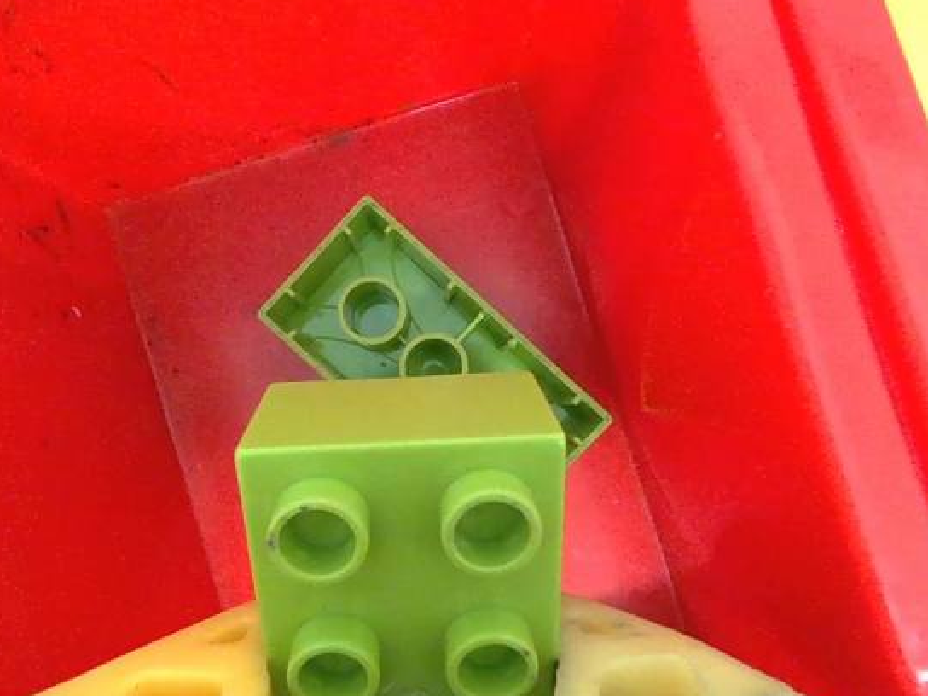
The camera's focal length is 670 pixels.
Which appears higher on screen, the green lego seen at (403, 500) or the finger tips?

the green lego seen at (403, 500)

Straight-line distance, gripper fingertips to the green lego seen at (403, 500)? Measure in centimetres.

3.8

